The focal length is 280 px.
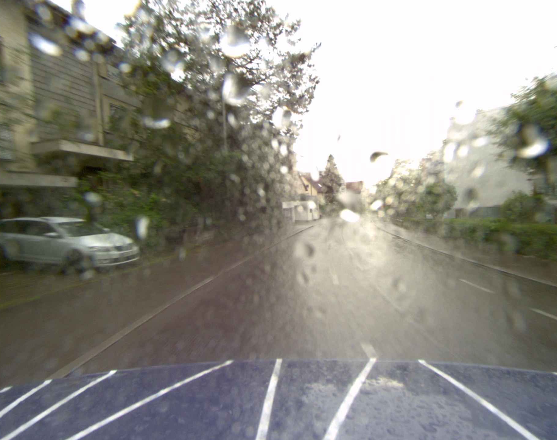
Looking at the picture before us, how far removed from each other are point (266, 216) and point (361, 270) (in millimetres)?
16296

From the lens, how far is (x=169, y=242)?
12744 mm

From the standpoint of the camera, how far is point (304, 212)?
47458 mm

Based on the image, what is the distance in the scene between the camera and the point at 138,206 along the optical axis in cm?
1185

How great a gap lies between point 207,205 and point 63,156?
20.9 ft

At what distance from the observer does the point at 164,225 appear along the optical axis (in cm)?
1275

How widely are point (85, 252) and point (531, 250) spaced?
13036 millimetres

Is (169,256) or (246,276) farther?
(169,256)

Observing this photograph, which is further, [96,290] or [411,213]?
[411,213]

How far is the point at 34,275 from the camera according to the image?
780cm

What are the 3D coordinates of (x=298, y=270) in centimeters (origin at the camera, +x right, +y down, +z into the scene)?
(61, 155, 844)

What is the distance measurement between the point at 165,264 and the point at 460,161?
27099 millimetres

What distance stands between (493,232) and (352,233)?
483 inches

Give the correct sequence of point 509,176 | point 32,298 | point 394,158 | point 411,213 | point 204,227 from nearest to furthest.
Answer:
point 32,298 → point 204,227 → point 509,176 → point 411,213 → point 394,158

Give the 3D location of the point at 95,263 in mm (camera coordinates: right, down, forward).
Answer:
(-4842, 1147, 7369)

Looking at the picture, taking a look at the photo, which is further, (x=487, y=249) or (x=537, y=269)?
(x=487, y=249)

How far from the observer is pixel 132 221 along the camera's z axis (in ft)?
35.0

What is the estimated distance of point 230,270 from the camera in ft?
28.1

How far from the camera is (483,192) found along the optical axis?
966 inches

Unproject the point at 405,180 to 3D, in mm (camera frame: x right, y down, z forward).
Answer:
(31912, -9860, 69527)

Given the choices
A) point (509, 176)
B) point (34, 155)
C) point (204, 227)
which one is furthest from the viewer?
point (509, 176)

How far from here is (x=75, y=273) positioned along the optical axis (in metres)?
7.28

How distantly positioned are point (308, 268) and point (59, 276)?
7.15 metres
